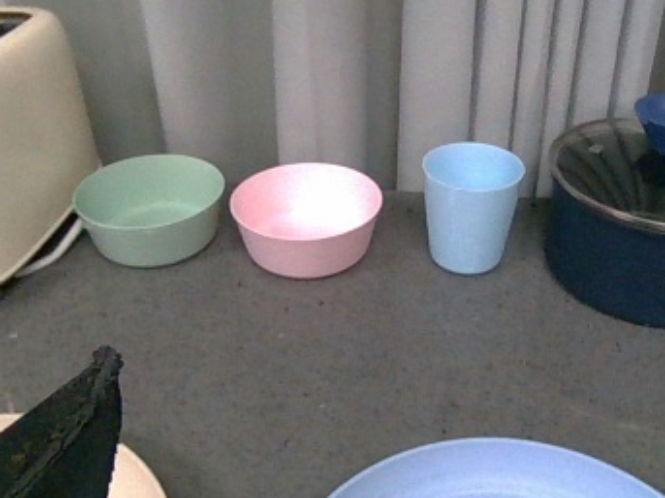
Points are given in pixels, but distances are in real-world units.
The spot at (338,276) lies at a distance from the spot at (35,237) of about 232mm.
Checking the spot at (72,140) against the spot at (126,332), the farther from the camera turns out to be the spot at (72,140).
The spot at (78,320) appears at a camera distance of 553mm.
